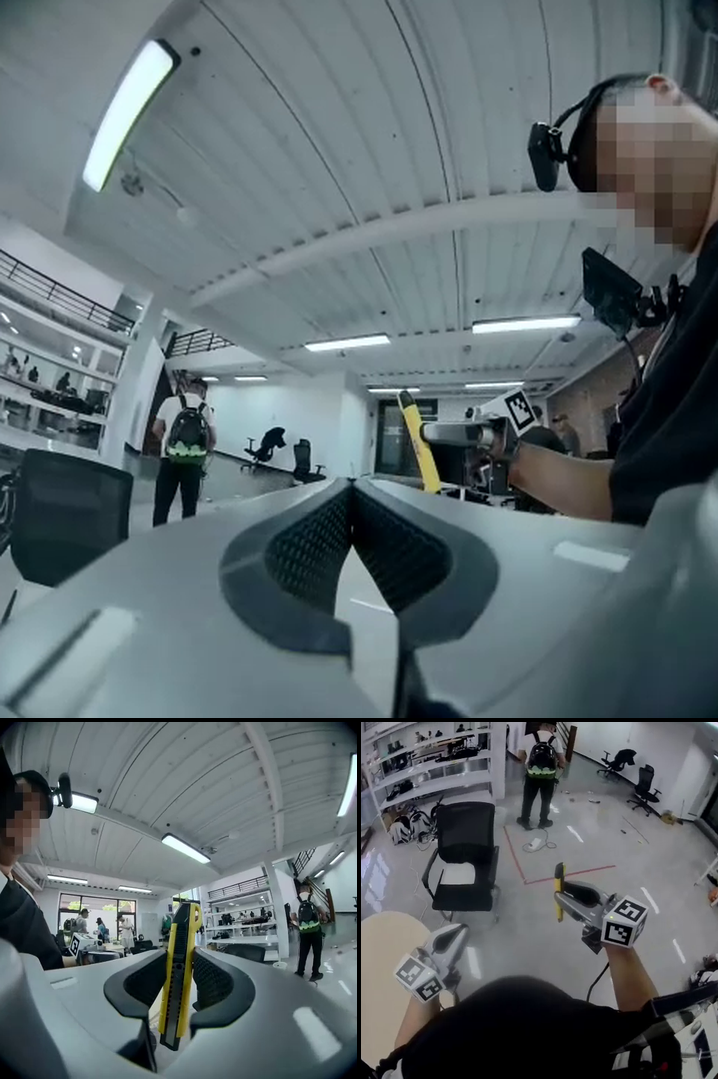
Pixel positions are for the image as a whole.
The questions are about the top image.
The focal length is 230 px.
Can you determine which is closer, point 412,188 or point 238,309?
point 412,188

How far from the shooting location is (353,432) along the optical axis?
4762mm

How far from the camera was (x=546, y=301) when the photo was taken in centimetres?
234.0

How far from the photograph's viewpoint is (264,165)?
1.27 metres

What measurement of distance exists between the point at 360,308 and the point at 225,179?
2.08 metres

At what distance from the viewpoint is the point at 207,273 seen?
239.6 centimetres

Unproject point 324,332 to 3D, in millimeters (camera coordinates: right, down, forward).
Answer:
(-529, -415, 3527)

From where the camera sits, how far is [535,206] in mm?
1217

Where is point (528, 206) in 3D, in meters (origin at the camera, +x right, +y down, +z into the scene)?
(1.180, -1.066, 1.239)

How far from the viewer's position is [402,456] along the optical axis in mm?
4755

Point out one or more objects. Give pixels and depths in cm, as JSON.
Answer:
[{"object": "knife", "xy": [416, 439], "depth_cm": 29.3}]

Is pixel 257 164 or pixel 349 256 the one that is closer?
pixel 257 164

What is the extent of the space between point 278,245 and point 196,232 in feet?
2.79

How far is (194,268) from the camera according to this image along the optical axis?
2.30 m

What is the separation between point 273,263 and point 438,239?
1.57 m

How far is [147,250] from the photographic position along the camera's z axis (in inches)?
75.89

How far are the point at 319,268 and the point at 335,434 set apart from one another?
10.582 feet

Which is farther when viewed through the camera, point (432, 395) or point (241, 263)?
point (432, 395)
